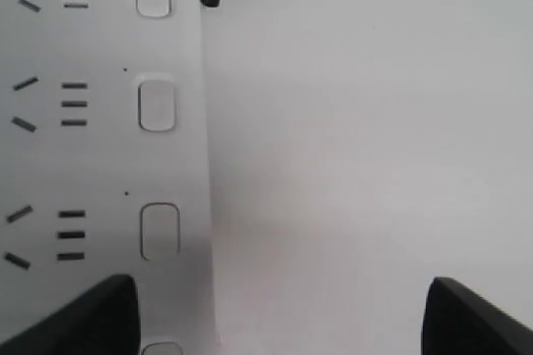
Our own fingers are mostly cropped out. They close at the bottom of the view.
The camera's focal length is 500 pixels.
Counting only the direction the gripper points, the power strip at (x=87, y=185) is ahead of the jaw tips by 5 centimetres.
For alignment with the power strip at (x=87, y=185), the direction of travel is left.
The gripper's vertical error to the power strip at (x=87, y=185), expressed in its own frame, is 2 centimetres up.
